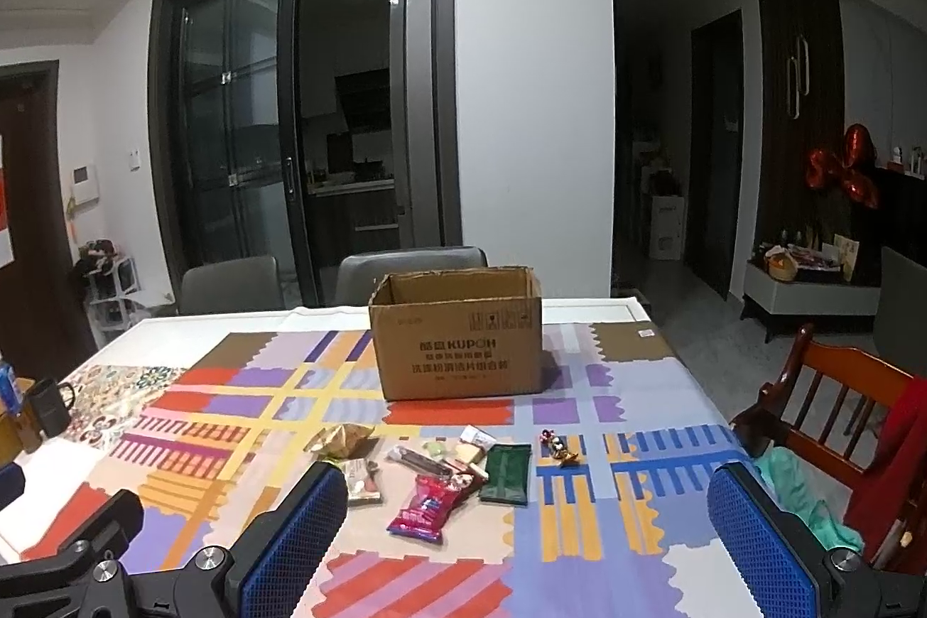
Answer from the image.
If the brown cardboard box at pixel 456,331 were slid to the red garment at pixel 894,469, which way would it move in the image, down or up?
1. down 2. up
1
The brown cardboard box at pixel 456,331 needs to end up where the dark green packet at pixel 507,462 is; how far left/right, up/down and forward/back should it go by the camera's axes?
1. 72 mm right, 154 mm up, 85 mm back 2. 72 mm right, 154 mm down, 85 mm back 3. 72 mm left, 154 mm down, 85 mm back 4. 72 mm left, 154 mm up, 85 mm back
2
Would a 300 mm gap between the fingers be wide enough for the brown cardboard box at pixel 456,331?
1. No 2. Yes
2
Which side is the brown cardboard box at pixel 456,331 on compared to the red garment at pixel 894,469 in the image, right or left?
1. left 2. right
1
